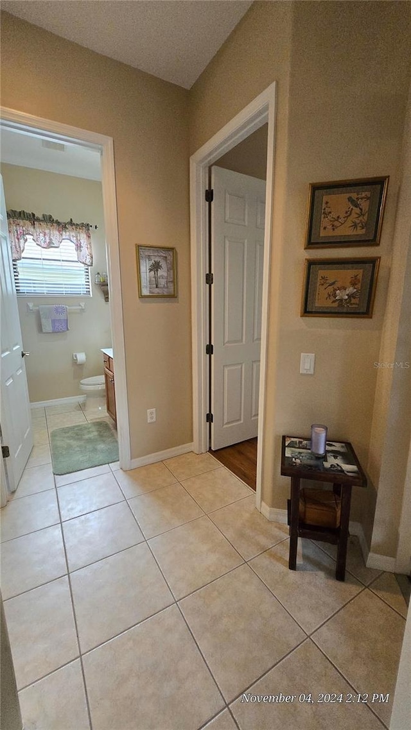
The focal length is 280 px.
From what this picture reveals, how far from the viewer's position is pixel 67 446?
2.69 meters

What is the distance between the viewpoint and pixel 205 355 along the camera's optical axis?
2.43 meters

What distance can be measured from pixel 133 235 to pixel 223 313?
2.97ft

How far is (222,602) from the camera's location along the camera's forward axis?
1293mm

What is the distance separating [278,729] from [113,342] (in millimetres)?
2037

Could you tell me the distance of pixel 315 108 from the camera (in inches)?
52.7

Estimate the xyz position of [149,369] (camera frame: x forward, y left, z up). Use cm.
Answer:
(230, 45, -3)

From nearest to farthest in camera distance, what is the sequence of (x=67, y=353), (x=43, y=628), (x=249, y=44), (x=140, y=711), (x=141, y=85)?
(x=140, y=711) < (x=43, y=628) < (x=249, y=44) < (x=141, y=85) < (x=67, y=353)

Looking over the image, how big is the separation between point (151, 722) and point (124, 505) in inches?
43.5

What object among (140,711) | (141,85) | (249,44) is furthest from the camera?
(141,85)

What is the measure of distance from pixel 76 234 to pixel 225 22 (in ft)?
8.67

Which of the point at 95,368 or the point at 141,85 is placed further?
the point at 95,368

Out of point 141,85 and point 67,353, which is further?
point 67,353

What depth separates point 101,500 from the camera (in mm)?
1996

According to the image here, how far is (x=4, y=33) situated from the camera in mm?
1553

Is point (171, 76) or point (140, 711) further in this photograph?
point (171, 76)

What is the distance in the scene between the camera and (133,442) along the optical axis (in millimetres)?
2338

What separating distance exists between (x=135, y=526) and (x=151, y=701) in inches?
32.8

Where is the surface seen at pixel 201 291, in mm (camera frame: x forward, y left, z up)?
(2277, 28, 589)

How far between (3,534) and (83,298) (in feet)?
9.35

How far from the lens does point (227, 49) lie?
170cm

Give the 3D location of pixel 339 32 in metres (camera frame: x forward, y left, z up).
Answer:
(1.26, -0.59, 1.48)

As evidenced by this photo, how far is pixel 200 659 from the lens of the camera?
1087 mm
